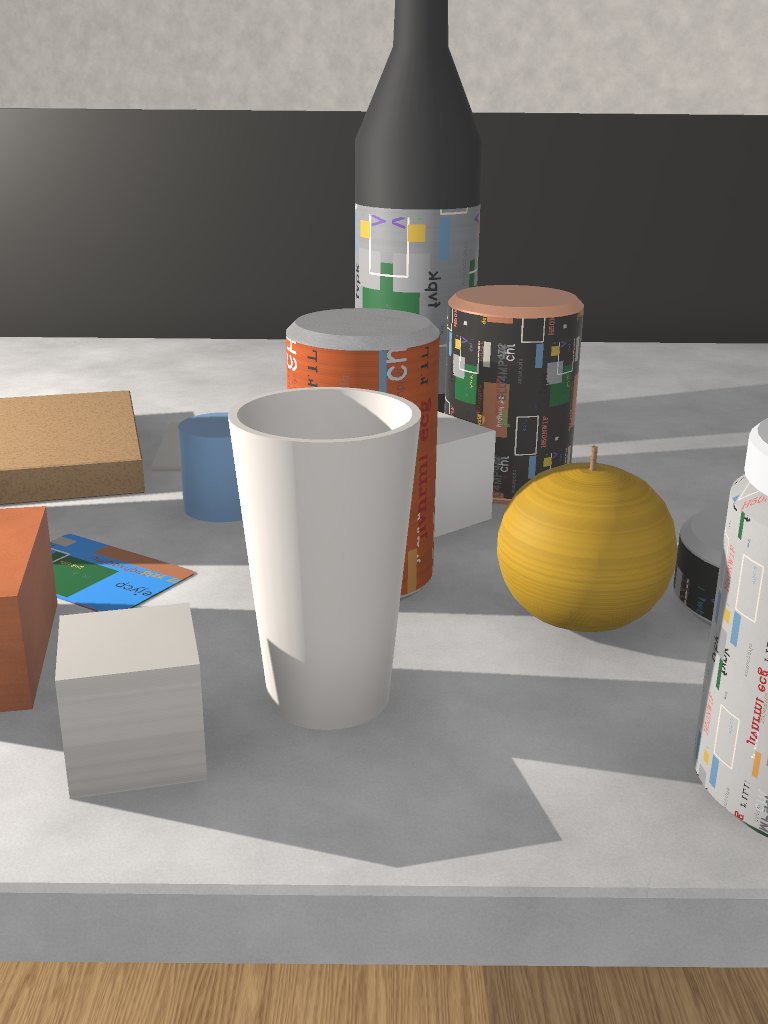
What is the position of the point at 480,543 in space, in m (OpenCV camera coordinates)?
(0.049, 0.016, 0.536)

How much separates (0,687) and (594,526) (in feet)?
0.760

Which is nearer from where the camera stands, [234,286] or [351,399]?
[351,399]

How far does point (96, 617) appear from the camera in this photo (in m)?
0.364

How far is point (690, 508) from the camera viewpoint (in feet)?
1.914

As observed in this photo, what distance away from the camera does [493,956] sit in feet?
1.028

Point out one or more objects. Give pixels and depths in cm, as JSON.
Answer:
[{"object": "cube", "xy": [130, 699], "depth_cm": 33.4}, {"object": "card", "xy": [108, 574], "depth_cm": 49.6}]

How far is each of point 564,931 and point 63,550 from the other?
31.7 cm

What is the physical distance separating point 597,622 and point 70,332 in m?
0.685

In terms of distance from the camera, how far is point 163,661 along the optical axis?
0.336 metres

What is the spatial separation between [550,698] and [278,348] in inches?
23.34

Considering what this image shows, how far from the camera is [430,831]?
12.93 inches

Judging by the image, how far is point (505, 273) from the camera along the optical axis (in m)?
0.941

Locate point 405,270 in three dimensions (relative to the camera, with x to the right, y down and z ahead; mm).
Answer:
(13, -142, 618)

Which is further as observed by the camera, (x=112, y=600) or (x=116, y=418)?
(x=116, y=418)

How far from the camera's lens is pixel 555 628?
1.484ft

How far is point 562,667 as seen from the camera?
422mm

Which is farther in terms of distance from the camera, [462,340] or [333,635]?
[462,340]
